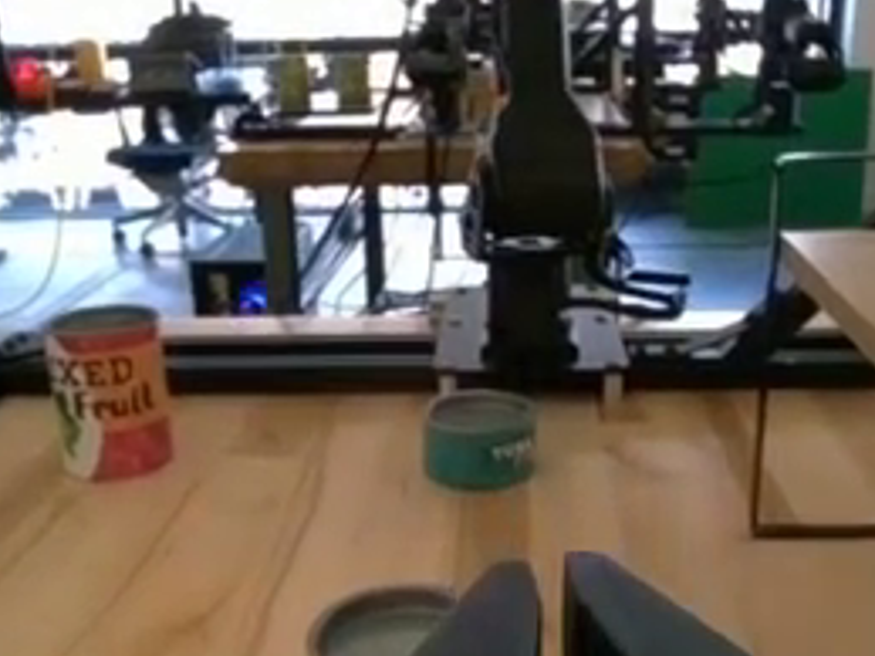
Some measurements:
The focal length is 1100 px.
[request] Can I get the width of the low teal can at (478, 431), in cm?
[reply] around 6.0 centimeters
[request] Judging by the image, how wide do you think the red-labelled can at (109, 400) is, in cm?
[reply] around 6.1 centimeters
[request] Find the distance between the low teal can at (478, 431) and the camera. I need it in cm.
[reply] around 58.6 centimeters
[request] Along whichever side is longest, how long is the red-labelled can at (109, 400), in cm?
[reply] around 9.5 centimeters
